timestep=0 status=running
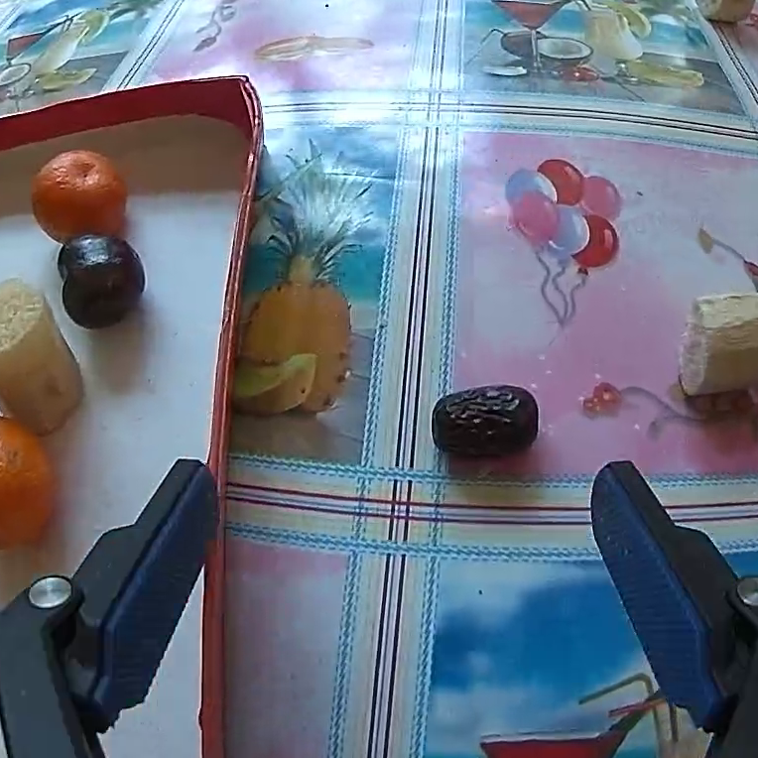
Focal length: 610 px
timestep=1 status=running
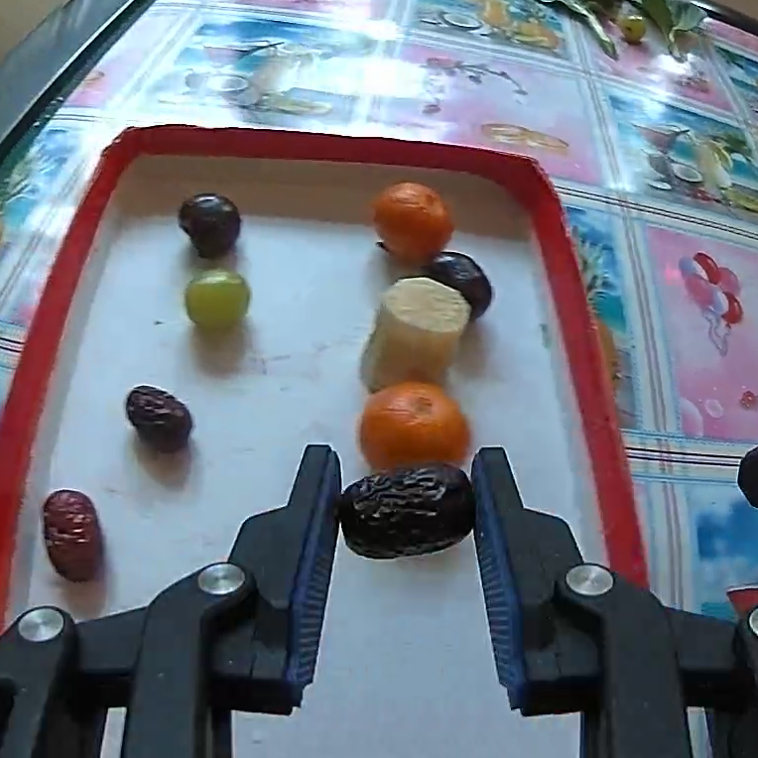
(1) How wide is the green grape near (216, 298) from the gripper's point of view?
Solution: Maybe 2.4 cm.
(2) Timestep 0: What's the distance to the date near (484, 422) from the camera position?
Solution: It's 14.2 cm away.
